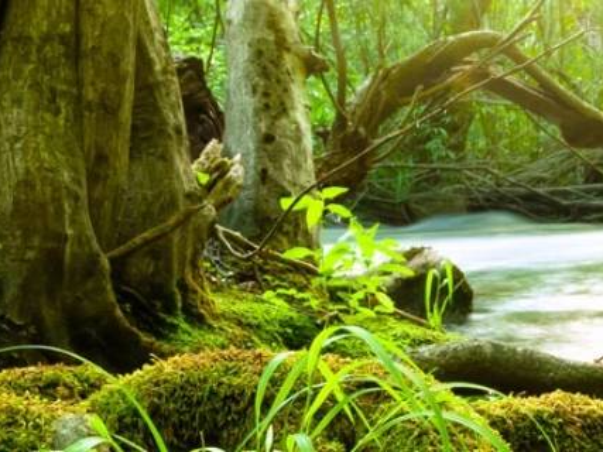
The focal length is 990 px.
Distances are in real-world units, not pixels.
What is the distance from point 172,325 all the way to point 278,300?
0.87 m

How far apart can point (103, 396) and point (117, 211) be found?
1.28 metres

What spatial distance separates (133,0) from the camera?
296cm

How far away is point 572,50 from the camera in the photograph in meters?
13.6

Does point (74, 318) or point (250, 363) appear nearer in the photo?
point (250, 363)

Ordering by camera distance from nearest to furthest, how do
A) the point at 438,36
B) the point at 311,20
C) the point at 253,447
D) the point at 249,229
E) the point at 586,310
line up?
the point at 253,447, the point at 249,229, the point at 586,310, the point at 438,36, the point at 311,20

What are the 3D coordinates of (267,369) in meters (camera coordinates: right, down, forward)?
(-0.05, 0.19, 1.34)

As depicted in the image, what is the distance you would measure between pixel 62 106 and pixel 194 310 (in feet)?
2.64

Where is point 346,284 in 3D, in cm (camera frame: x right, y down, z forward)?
(19, 25, 420)

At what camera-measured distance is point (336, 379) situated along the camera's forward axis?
132 cm

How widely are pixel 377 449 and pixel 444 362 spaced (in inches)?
33.4

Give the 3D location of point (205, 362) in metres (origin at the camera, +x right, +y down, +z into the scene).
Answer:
(-0.18, 0.26, 1.90)

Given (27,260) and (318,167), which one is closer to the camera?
(27,260)

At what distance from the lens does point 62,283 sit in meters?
2.68

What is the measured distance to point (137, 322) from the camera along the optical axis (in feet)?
9.79

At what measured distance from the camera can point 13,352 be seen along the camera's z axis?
260 centimetres

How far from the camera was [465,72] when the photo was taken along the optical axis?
5.78 m

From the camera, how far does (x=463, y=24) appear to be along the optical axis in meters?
14.0

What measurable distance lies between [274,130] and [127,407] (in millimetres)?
3773

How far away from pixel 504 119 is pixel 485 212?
59.6 inches

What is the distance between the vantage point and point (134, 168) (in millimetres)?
3085

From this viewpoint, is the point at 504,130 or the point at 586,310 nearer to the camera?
the point at 586,310

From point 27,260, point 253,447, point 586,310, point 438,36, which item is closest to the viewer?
point 253,447
